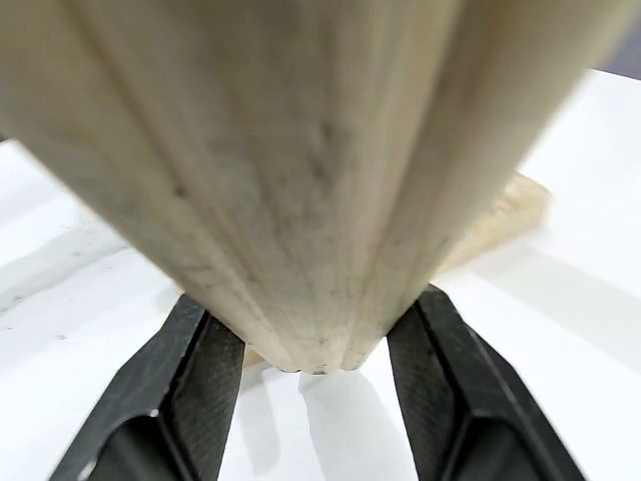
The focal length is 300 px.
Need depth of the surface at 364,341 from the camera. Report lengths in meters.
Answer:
Roughly 0.084 meters from the viewpoint.
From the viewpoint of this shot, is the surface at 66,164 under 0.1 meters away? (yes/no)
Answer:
Yes.
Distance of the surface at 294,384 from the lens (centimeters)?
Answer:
I'd estimate 15.8 centimeters.
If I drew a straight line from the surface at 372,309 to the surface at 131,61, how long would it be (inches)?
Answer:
roughly 2.3 inches
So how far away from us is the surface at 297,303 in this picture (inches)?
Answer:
Roughly 2.5 inches.
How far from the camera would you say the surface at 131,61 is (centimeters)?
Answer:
The surface at 131,61 sits about 3.5 centimeters away.
